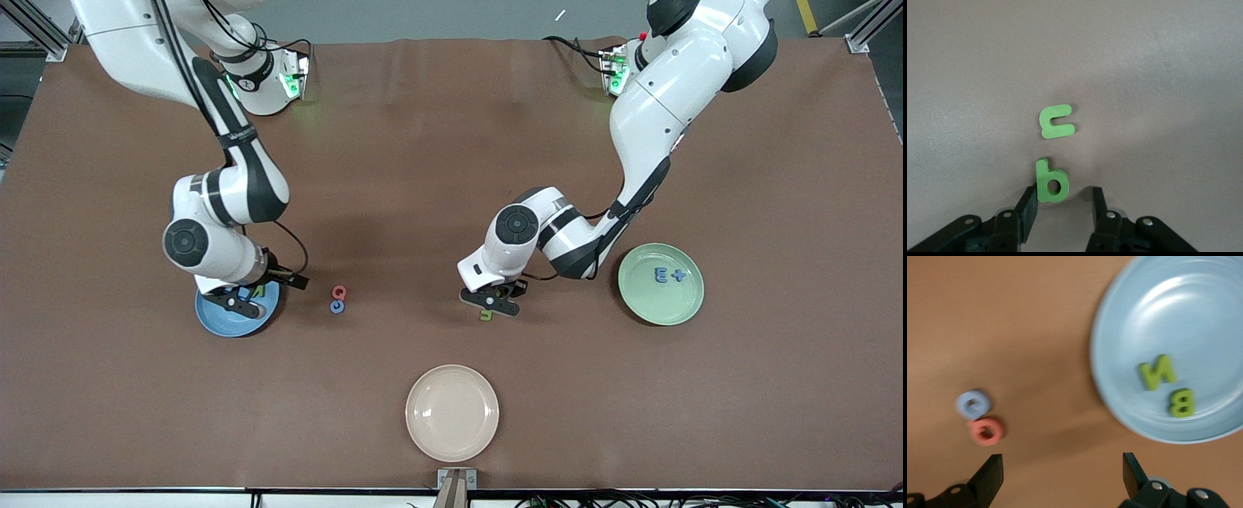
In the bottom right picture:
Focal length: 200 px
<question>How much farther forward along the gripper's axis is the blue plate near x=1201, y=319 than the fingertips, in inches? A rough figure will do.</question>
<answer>2 inches</answer>
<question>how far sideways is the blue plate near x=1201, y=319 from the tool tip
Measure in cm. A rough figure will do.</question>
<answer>14 centimetres right</answer>
